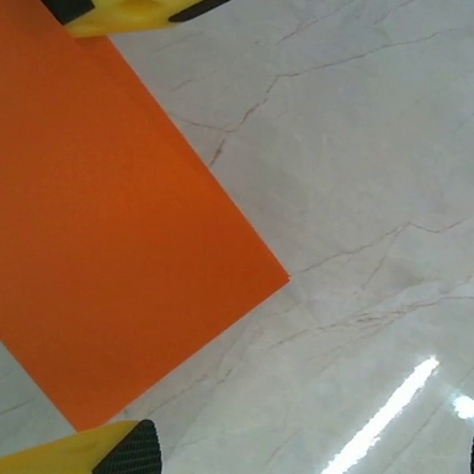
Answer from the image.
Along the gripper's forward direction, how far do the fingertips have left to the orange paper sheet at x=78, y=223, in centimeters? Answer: 9.5 cm.
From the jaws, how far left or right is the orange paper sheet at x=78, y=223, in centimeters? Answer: Left: 8.5 cm.
